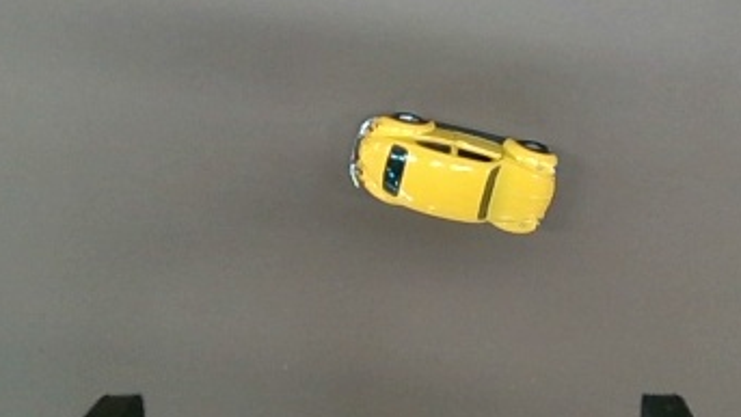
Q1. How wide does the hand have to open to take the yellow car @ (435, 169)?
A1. It's about 4.9cm across.

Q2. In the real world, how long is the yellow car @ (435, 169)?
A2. Somewhere around 10.6cm.

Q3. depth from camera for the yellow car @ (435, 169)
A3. 42.4cm or so.

